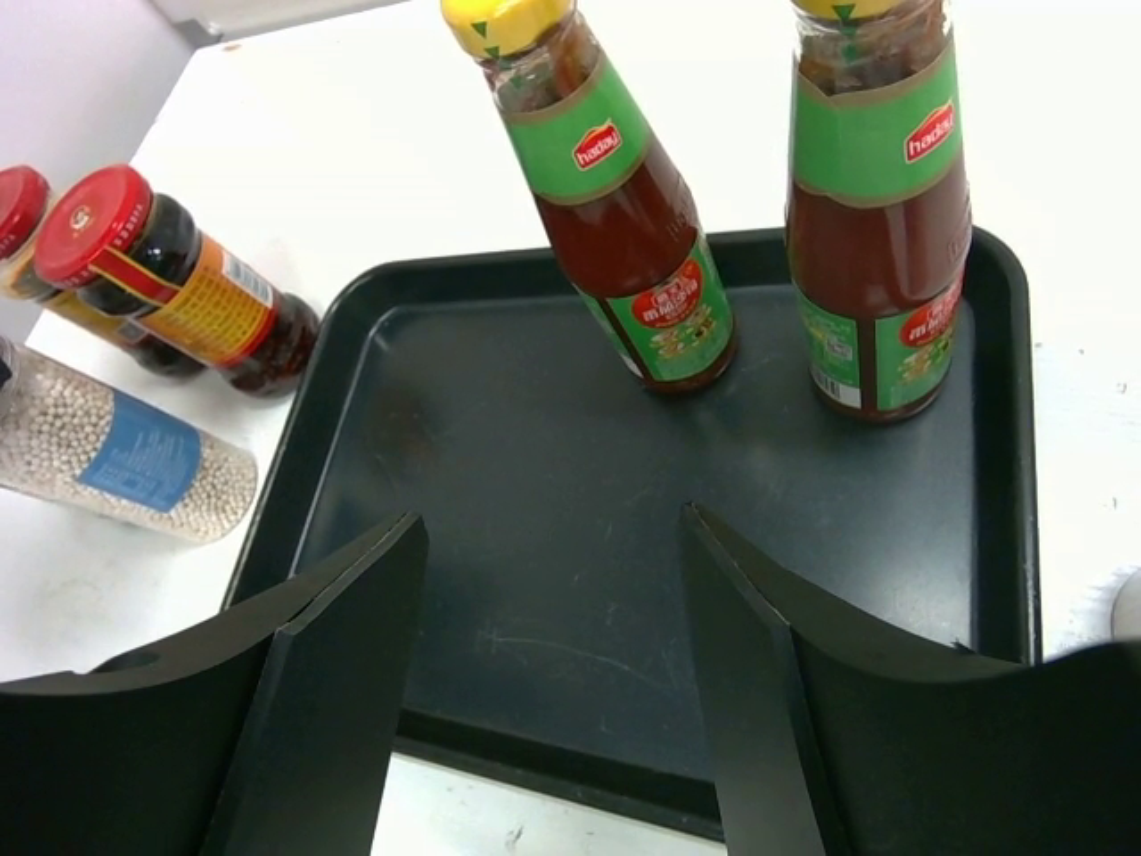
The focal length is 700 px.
Question: Check whether the amber jar @ (120, 245) measures more than 10 cm from side to side.
Answer: Nope.

Question: Is the blue label small enough across to fit a 11 cm opening?
Answer: Yep.

Question: Give me the range from the camera to the amber jar @ (120, 245). Tell me briefly.
Answer: 31.0 cm.

